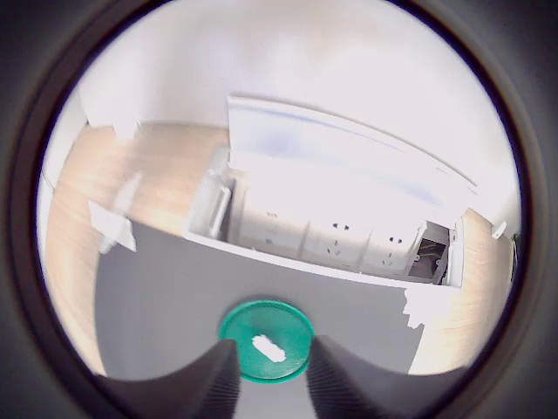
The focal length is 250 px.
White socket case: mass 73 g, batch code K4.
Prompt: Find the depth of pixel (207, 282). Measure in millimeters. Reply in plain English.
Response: Close to 208 mm.

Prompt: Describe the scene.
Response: A long white case with its lid open and rows of socket holes inside lies on a grey mat over a wooden surface. In front of it is a round green dish with a small white object on it. Dark gripper fingertips show at the bottom, and pieces of white tape or paper lie at the mat's edges.

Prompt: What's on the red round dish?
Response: The round dish is green, not red, and a small white object is on it.

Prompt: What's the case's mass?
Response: 73 g

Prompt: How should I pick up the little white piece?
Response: Close the fingers gently on its long sides, keeping them just clear of the surface beneath it.

